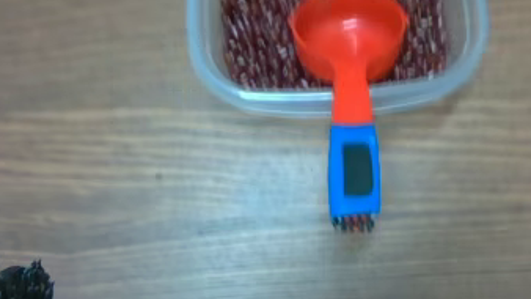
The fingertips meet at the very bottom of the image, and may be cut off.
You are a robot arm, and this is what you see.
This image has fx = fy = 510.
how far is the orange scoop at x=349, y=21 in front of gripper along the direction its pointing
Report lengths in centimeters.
24.1
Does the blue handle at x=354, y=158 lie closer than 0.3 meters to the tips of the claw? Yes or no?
yes
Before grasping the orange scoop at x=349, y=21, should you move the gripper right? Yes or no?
yes
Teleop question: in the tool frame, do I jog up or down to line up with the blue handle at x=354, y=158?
down
